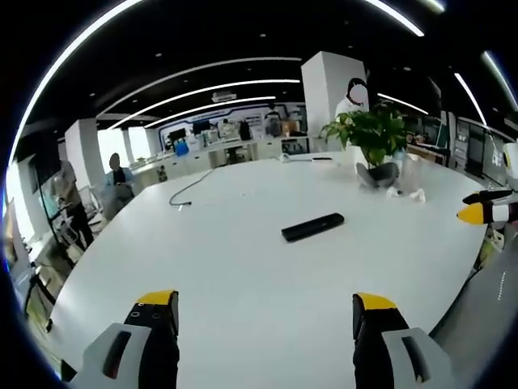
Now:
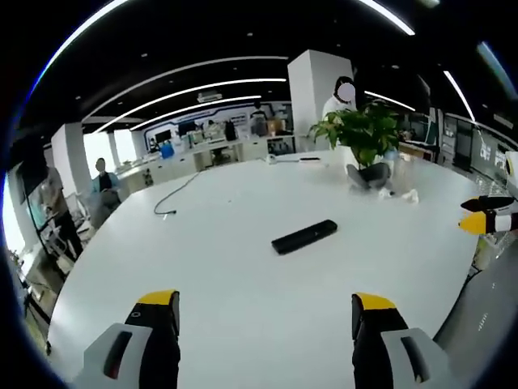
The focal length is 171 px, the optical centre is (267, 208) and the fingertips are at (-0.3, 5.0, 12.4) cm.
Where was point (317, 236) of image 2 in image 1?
[325, 226]
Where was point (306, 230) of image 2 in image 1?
[314, 221]
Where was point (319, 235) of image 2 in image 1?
[326, 226]
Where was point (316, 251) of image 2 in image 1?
[322, 242]
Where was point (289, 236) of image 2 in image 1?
[298, 225]
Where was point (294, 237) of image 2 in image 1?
[302, 226]
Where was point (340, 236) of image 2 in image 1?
[346, 229]
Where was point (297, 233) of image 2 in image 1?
[306, 224]
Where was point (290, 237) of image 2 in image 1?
[299, 226]
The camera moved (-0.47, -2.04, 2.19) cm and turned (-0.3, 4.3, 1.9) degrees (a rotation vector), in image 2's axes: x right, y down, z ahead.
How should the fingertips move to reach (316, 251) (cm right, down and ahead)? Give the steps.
Same point in image 1: (322, 242)
Lens distortion: too large to triangulate
Depth: about 31.5 cm
Right of the camera: about 9.4 cm
Down from the camera: about 8.4 cm
From the fingertips = (right, down, depth) - fingertips = (9.4, 8.4, 31.5) - (-0.3, 5.0, 12.4) = (9.7, 3.4, 19.1) cm
Would the fingertips close on that exact spot? no
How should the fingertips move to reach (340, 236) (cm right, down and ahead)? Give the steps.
Same point in image 1: (346, 229)
Lens distortion: small
With the camera's turn undone = (346, 229) rotated by (0.3, -4.3, -1.9) degrees = (331, 225)
Parallax in y = 225 - 236 = -11 px
Pixels from centre = 225 - 208 = 17 px
Depth = (focal length * move down - pixels from centre * move ahead) / parallax = (171 * (-2.04) - 17 * 2.19) / (-11) = (-348.84 - 37.23) / (-11) = -386.07 / (-11) = 35.1 cm
Right of the camera: about 16.1 cm
Down from the camera: about 6.2 cm
From the fingertips = (right, down, depth) - fingertips = (16.1, 6.2, 35.1) - (-0.3, 5.0, 12.4) = (16.4, 1.2, 22.7) cm
Would the fingertips close on that exact spot? no
